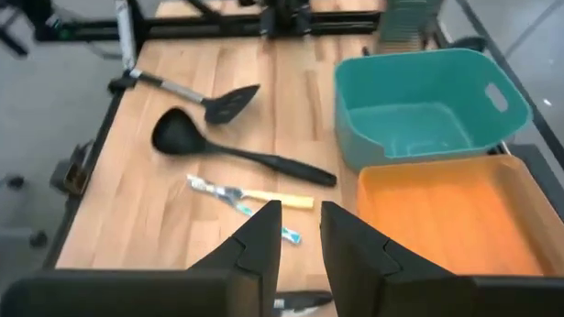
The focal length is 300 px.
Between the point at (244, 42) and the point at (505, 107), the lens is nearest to the point at (505, 107).
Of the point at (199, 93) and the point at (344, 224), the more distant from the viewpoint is the point at (199, 93).
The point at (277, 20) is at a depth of 29 inches.
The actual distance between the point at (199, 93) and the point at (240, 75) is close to 4 inches.
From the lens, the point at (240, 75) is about 26 inches away.
